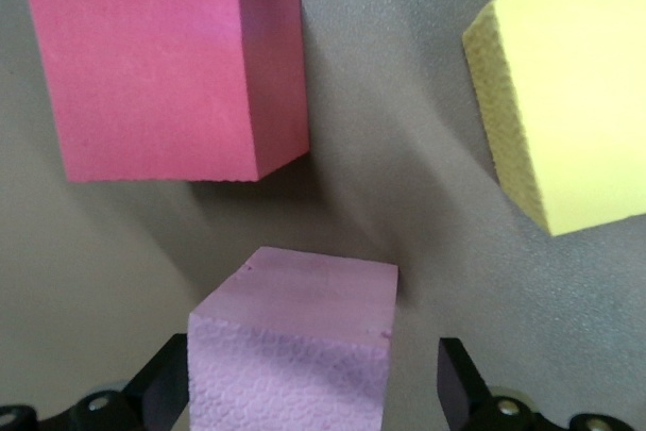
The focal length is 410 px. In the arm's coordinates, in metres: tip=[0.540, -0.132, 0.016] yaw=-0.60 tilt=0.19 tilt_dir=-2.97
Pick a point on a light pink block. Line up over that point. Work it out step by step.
Light pink block: pixel (292, 359)
Where the gripper would land: (317, 358)
Error right in the image ≈ 0.002 m
Error up in the image ≈ 0.028 m
Image right, in the arm's axes = (cos(yaw), sin(yaw)) = (cos(-0.60), sin(-0.60)) = (0.825, -0.565)
Image up, in the arm's axes = (-sin(yaw), cos(yaw)) = (0.565, 0.825)
Move = error right * image right + error up * image up = 0.002 * (0.825, -0.565) + 0.028 * (0.565, 0.825) = (0.017, 0.022) m
New position = tip + move = (0.540, -0.132) + (0.017, 0.022) = (0.557, -0.110) m
Length of the move = sqrt(0.017^2 + 0.022^2) = 0.028 m
Lined up before moving (within 0.02 m)? 0.028 >= 0.02, so no
